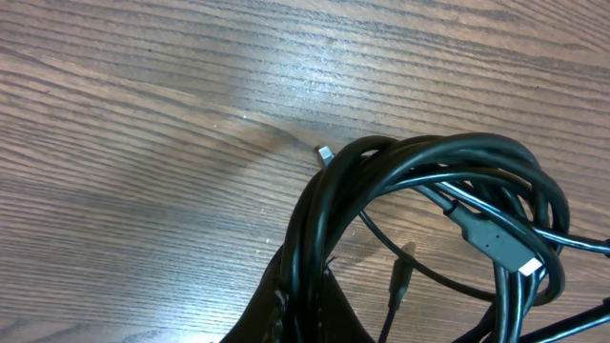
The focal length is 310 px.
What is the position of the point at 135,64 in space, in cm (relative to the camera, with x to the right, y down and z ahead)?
(-10.0, -6.3, 18.1)

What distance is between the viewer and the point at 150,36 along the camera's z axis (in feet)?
0.59

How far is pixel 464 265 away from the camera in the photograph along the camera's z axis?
265 mm

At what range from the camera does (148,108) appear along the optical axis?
187 mm

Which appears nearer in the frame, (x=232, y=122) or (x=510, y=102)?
(x=232, y=122)

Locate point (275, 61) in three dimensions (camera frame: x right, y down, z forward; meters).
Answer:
(-0.019, -0.071, 0.197)

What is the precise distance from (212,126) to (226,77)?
32mm

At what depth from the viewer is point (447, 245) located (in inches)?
10.09

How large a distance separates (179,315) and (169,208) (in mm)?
80

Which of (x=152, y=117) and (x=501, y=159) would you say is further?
(x=152, y=117)

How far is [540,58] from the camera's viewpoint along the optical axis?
0.24m

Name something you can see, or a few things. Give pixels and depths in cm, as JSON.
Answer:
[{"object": "USB plug", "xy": [496, 239], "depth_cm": 12.2}]

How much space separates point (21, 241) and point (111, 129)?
0.290ft

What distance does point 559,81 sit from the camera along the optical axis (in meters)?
0.25

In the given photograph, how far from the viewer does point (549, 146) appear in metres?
0.26

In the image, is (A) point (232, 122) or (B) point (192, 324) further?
(B) point (192, 324)

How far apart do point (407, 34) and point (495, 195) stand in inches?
5.46

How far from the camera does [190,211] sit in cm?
20.5
